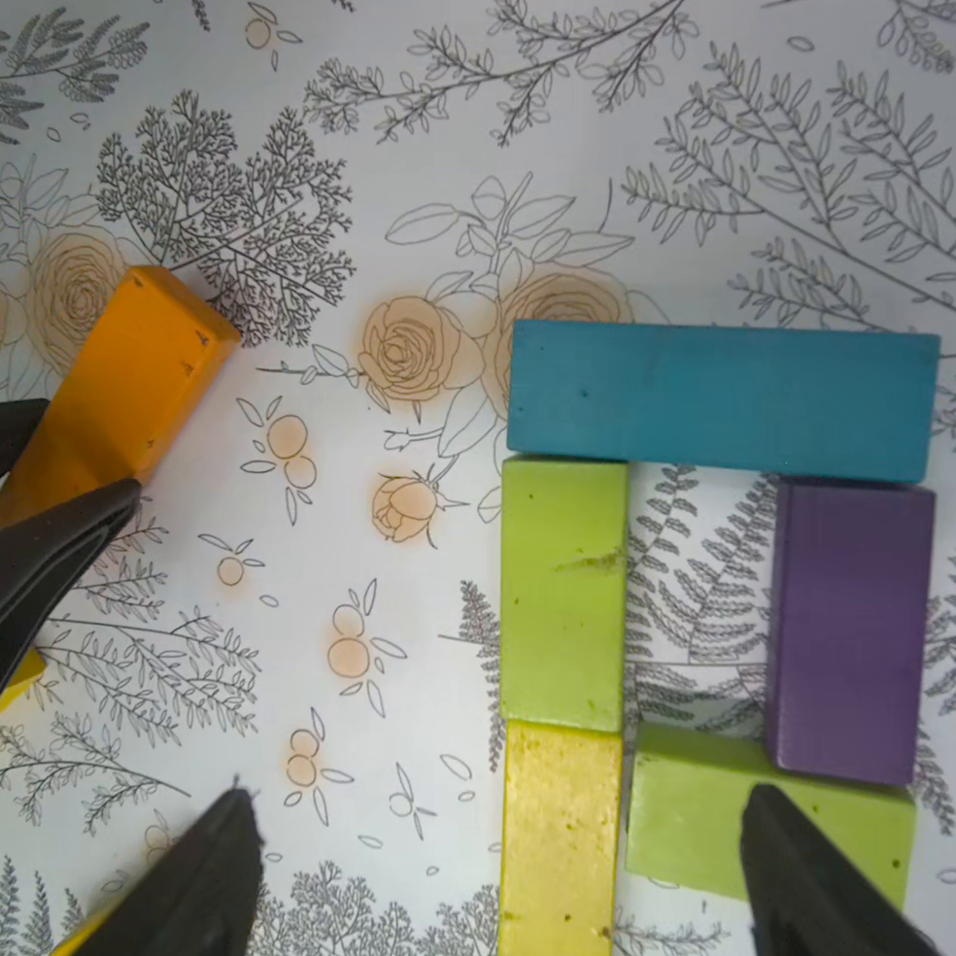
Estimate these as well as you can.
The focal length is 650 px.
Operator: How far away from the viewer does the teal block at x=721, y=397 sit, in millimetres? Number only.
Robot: 143
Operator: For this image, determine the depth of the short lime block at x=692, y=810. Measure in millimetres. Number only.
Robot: 151
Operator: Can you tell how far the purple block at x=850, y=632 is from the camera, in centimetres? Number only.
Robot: 14.1
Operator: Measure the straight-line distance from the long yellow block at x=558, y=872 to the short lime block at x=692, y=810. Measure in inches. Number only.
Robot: 1.5
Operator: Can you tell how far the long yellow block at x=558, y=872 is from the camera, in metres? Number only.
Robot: 0.161
